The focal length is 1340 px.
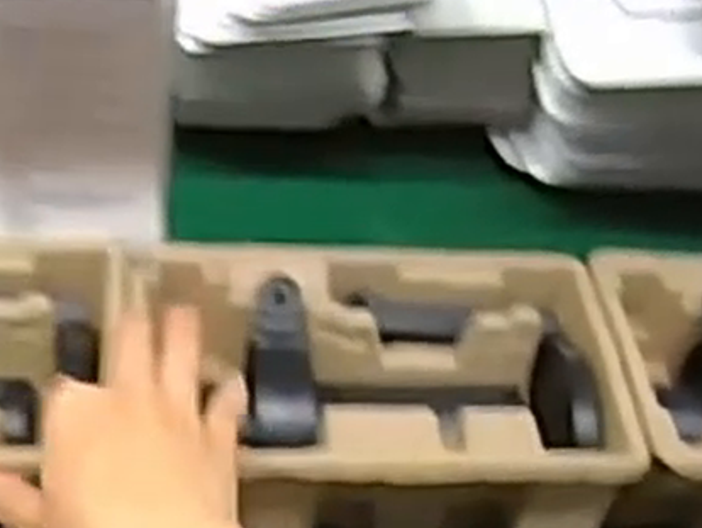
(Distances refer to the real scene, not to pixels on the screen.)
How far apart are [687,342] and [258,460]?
0.240 m

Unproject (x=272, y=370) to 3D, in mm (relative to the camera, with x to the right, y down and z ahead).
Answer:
(-35, 48, 598)

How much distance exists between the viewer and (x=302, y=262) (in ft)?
2.146

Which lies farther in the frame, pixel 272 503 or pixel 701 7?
pixel 701 7

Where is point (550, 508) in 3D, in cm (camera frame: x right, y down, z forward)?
(9.0, 11.0, 59.5)

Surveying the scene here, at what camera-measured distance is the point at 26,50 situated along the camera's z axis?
593mm

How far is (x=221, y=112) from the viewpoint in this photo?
2.930 ft

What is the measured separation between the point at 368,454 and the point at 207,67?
0.380m

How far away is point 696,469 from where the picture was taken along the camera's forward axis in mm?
568

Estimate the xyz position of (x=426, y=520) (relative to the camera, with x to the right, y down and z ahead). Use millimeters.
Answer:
(36, 122, 632)

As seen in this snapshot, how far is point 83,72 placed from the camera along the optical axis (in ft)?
1.986

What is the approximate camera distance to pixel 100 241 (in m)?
0.632

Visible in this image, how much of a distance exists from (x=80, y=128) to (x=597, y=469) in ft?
0.905

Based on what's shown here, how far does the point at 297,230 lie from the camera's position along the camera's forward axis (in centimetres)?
95.0

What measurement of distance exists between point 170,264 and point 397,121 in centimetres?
32.0

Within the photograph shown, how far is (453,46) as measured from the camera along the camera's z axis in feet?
2.944

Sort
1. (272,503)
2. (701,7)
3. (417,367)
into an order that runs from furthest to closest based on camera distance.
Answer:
(701,7) → (417,367) → (272,503)

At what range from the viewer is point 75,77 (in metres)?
0.605

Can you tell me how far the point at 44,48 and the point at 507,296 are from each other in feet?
0.827

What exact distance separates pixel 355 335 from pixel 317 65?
0.291 m

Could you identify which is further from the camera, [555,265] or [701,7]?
[701,7]

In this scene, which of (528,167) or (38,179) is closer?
(38,179)

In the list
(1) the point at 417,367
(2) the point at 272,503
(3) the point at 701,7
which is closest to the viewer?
(2) the point at 272,503
